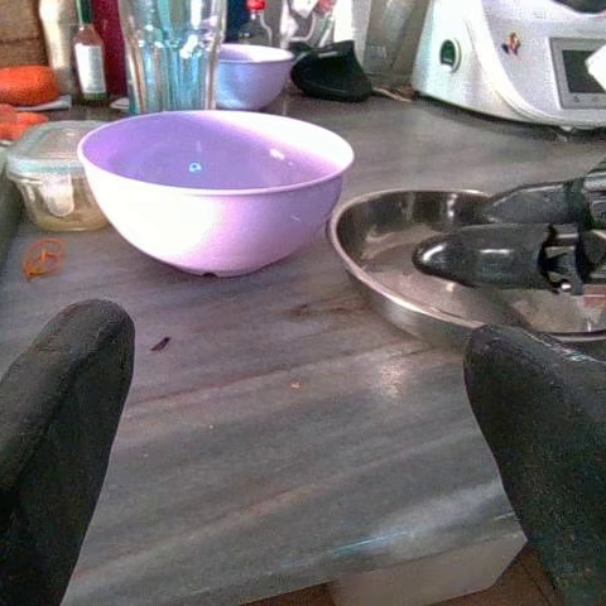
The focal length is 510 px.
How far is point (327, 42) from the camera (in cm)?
67.2
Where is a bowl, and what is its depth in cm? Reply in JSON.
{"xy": [216, 192], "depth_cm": 20.3}
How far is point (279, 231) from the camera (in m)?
0.226
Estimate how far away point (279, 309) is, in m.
0.244
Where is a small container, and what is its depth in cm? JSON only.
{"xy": [46, 169], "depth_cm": 27.9}
